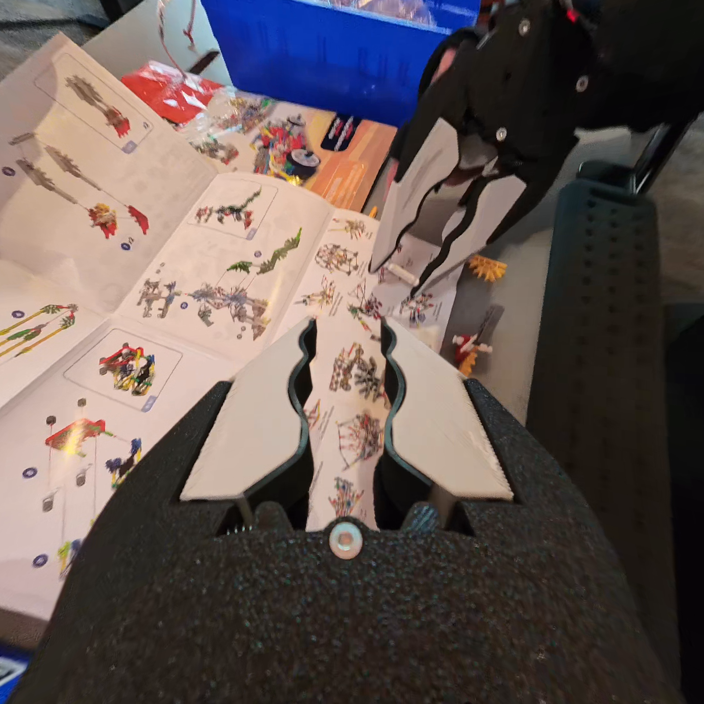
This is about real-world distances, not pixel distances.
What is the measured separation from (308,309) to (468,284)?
16.2cm

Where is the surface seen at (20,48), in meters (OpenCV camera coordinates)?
(-1.811, -1.659, 1.615)

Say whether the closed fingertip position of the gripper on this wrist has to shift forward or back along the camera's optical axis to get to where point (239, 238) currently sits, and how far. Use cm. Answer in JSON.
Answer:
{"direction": "forward", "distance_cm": 13.3}

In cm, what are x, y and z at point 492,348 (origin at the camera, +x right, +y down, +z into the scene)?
(13.0, -0.4, 27.3)

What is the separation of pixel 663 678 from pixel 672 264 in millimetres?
1834

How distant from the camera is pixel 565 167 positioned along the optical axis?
0.371m

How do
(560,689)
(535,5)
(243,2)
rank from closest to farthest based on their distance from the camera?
(560,689) < (535,5) < (243,2)

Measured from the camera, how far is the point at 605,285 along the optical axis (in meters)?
0.279

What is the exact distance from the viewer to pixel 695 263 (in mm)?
1258

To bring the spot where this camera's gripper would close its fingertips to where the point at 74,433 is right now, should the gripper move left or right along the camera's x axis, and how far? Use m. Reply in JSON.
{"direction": "left", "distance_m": 0.205}

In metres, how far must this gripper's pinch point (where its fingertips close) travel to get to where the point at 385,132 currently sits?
0.317

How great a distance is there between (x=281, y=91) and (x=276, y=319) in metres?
0.325

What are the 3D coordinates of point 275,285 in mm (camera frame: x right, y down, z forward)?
(-70, -62, 273)

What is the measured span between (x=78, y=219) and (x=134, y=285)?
0.064 meters

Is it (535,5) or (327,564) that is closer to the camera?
(327,564)

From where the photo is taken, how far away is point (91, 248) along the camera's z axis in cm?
25.7

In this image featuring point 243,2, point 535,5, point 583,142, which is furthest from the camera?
point 583,142

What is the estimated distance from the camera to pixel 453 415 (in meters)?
0.081

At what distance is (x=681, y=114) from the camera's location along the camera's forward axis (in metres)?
0.270

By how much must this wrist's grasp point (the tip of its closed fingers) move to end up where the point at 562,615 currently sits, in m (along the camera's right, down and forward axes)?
(0.030, 0.054, -0.109)

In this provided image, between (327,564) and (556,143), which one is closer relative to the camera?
(327,564)

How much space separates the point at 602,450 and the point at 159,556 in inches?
11.11

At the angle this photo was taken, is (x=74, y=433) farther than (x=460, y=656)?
Yes

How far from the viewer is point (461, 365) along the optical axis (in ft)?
0.854

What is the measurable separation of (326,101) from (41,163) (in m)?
0.302

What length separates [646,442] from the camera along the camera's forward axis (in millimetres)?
225

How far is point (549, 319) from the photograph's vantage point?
0.276 m
